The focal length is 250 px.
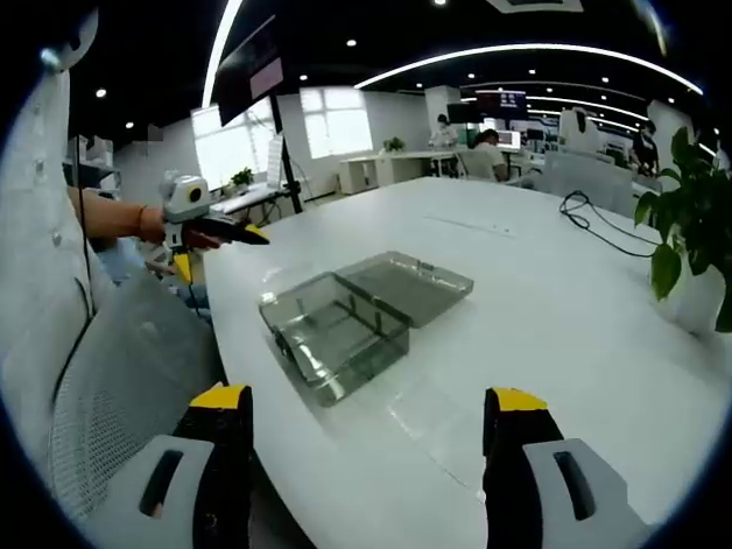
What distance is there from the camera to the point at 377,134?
211.89 inches

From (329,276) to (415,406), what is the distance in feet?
0.689

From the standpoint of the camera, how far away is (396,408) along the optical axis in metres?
0.198

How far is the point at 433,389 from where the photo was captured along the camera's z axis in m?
0.209

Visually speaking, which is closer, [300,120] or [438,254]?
[438,254]

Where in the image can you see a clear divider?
(433, 422)

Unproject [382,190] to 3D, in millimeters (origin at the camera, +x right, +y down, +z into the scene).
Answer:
(76, -381, 1074)

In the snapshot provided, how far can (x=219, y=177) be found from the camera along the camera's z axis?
3933mm

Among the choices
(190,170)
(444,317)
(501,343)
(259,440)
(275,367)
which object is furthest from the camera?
(190,170)

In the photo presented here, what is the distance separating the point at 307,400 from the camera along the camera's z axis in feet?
0.715

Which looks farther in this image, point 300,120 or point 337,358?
point 300,120

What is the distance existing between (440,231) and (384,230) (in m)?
0.139

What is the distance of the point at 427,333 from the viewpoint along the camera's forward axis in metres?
0.277

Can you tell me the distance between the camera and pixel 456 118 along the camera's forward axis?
3.130m

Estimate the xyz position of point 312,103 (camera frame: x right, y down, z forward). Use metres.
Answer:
(-1.172, -3.774, 4.387)

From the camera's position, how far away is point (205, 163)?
3696 mm

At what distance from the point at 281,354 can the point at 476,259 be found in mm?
351

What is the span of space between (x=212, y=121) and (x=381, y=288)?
17.561ft
